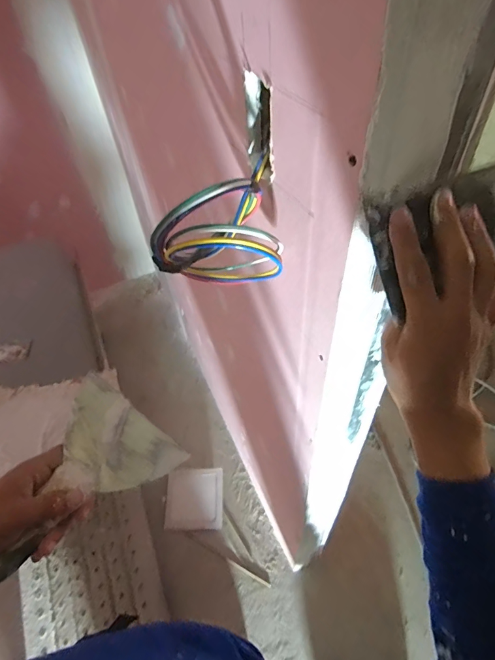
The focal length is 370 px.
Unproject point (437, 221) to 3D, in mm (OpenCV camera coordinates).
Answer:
(132, -75, 260)

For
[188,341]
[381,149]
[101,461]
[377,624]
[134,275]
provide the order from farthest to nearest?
[134,275] → [188,341] → [377,624] → [101,461] → [381,149]

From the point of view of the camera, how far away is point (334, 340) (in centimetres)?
35.7

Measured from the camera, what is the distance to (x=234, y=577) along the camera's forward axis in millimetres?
1319

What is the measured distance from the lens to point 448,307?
0.848ft

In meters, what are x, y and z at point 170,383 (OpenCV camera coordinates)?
(-0.408, 0.281, 1.966)

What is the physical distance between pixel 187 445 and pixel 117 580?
62.1 centimetres

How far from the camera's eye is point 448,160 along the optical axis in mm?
256

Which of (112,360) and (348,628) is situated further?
(112,360)

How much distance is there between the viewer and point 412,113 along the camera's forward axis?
0.713 feet

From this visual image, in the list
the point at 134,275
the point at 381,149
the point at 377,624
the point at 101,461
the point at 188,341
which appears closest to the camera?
the point at 381,149

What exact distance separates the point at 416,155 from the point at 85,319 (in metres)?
1.553

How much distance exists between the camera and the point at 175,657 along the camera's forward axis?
336mm

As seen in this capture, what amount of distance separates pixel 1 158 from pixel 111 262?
2.475 feet

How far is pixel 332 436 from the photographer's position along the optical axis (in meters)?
0.547

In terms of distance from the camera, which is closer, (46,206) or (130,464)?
(130,464)

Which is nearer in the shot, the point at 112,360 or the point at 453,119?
the point at 453,119

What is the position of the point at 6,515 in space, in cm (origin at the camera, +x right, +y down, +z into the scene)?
(-21.5, 16.6, 33.4)

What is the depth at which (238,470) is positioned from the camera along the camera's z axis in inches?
60.61

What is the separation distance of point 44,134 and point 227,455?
1.777 metres

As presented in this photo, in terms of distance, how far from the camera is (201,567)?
136.5cm

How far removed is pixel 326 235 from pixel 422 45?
12.9 cm

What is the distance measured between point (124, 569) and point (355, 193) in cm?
140.6
